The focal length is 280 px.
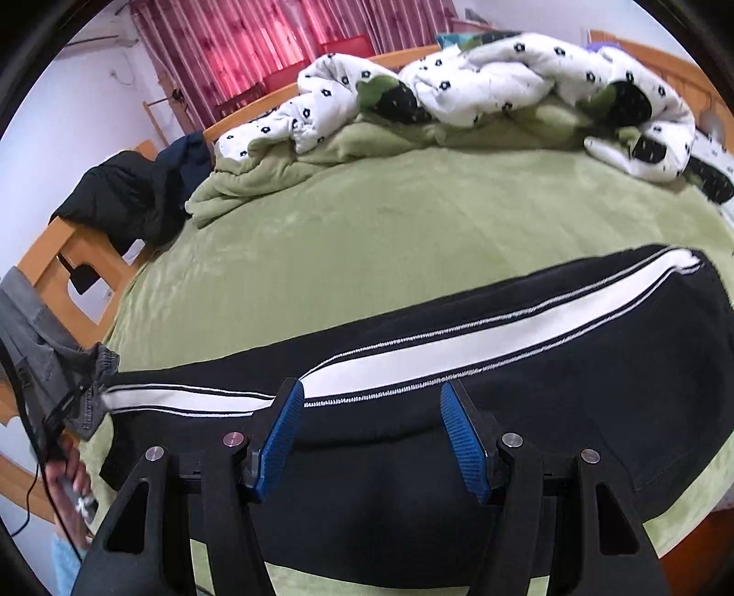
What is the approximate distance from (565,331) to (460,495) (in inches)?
6.78

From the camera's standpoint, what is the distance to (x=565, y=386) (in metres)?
0.198

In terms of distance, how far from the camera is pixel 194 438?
0.899 feet

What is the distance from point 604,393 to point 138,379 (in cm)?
63.4

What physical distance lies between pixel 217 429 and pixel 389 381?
0.212m

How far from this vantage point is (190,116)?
160.3 cm

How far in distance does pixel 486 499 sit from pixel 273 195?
2.543 feet

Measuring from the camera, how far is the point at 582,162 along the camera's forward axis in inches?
16.41

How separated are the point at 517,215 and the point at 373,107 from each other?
1.429ft

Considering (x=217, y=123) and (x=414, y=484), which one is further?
(x=217, y=123)

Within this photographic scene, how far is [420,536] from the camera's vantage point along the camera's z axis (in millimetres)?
166

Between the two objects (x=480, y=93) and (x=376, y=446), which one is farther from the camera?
(x=480, y=93)

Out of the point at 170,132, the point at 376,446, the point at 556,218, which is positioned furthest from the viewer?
the point at 170,132

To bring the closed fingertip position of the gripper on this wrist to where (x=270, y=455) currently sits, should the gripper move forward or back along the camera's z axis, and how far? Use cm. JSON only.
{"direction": "back", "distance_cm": 5.6}

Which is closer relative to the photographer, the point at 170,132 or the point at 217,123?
the point at 217,123

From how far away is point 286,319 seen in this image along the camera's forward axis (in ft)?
1.212

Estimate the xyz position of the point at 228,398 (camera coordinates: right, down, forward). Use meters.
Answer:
(-0.168, 0.100, 0.290)

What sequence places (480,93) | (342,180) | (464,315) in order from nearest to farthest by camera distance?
1. (464,315)
2. (480,93)
3. (342,180)

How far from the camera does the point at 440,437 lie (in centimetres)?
21.4

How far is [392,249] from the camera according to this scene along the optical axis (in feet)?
1.287

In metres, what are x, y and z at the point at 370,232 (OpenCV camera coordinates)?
(-0.002, -0.127, 0.434)

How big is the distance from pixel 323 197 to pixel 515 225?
39.5 centimetres

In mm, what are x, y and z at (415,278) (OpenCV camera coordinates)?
(54, -43, 347)

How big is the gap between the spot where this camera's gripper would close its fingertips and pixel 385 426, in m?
0.118

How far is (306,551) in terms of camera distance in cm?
17.4

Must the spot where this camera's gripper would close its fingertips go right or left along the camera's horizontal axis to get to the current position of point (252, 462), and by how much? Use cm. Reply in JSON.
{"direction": "left", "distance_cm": 3.5}

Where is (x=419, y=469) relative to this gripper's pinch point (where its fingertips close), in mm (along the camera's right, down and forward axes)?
(37, 90, 73)
